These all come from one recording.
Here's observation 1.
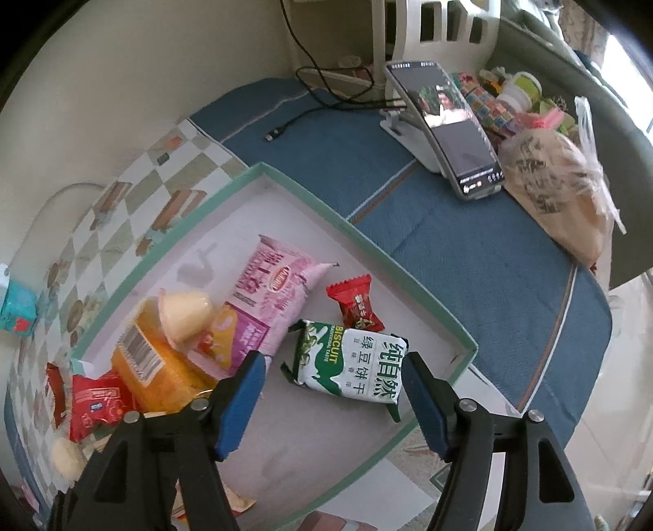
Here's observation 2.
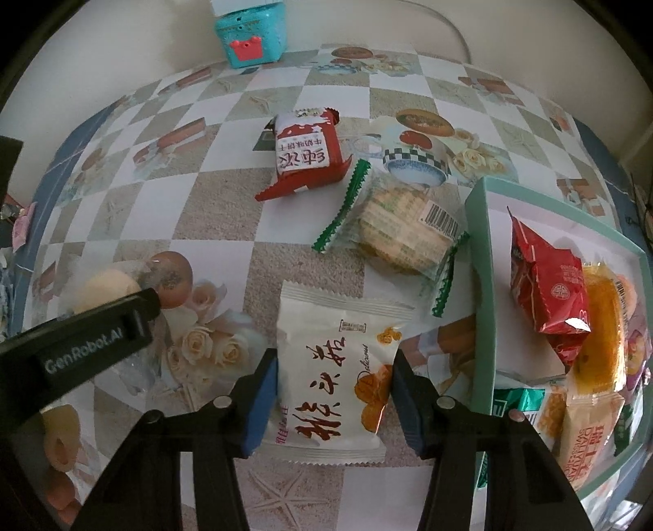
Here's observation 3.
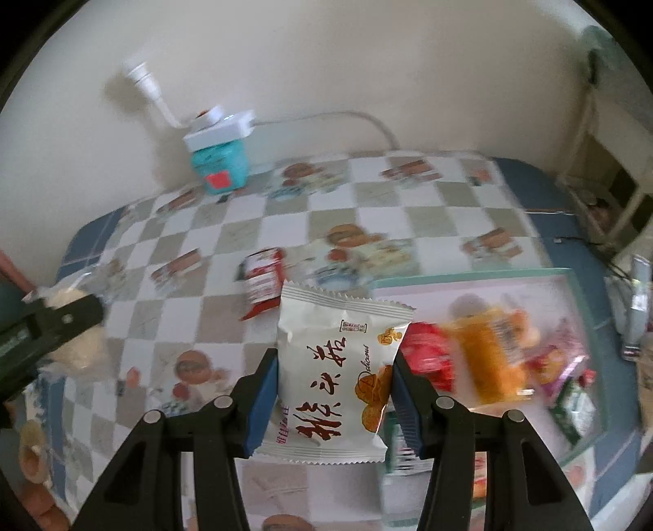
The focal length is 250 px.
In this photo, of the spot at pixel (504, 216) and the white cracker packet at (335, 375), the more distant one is the spot at pixel (504, 216).
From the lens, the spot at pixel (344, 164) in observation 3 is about 39.0 centimeters away.
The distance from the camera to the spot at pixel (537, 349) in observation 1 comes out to 15.4 centimeters.
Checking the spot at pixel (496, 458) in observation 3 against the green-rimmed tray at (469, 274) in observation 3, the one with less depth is the spot at pixel (496, 458) in observation 3.
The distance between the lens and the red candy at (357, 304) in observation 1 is 15.6 centimeters.
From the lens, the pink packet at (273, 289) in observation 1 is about 14.7 centimeters away.
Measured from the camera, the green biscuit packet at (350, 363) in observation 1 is 13.9 centimeters away.
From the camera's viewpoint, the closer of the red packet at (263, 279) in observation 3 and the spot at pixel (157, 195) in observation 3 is the red packet at (263, 279) in observation 3.
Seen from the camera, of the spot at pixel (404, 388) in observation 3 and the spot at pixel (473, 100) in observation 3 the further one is the spot at pixel (473, 100) in observation 3.
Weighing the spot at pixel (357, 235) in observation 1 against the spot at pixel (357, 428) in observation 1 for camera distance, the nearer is the spot at pixel (357, 428) in observation 1.
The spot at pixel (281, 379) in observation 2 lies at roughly 10.4 centimeters from the camera.
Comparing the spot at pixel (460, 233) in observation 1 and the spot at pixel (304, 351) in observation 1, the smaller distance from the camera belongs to the spot at pixel (304, 351) in observation 1.
